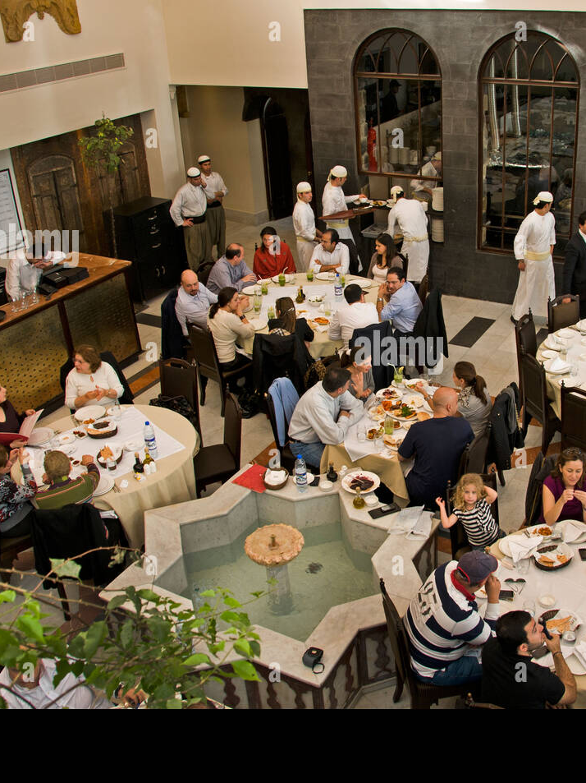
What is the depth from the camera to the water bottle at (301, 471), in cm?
643.0
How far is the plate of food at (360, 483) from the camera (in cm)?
640.2
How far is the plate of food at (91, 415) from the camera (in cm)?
718.0
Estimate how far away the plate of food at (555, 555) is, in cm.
535.9
